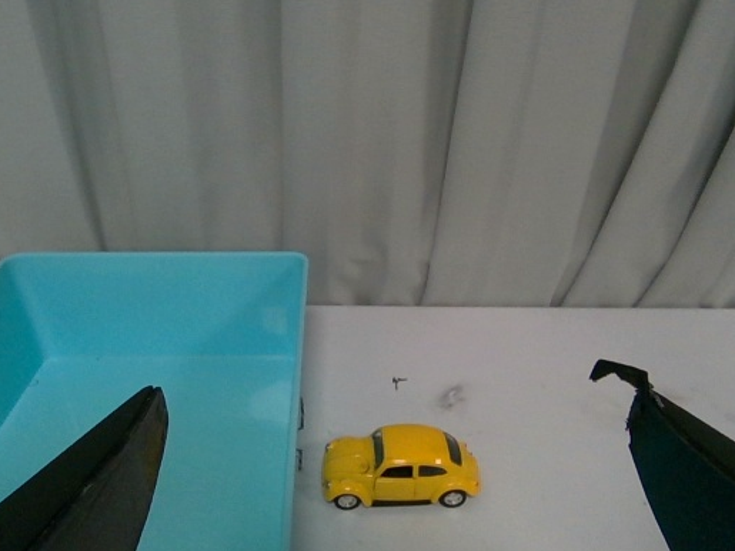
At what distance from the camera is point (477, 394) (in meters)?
0.48

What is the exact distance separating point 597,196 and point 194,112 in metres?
0.35

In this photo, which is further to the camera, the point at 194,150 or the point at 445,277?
the point at 445,277

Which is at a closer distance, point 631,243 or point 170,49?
point 170,49

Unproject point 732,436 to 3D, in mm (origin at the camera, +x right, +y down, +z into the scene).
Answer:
(281, 123, 452)

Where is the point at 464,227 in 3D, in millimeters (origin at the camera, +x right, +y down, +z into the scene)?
(86, -43, 514)

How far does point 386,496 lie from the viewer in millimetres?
374

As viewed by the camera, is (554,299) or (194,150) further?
(554,299)

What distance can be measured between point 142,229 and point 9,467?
218mm

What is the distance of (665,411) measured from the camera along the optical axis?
9.3cm

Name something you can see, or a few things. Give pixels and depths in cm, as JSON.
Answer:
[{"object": "toy", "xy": [400, 466], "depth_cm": 36.6}]

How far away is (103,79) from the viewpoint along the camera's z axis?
1.410 feet

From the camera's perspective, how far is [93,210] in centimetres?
49.4

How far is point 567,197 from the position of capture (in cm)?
49.5

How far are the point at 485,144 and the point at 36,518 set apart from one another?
43.6 centimetres

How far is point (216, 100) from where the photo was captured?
0.44 metres

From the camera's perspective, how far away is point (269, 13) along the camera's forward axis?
1.341 feet

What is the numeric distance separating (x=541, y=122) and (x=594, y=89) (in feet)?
0.14
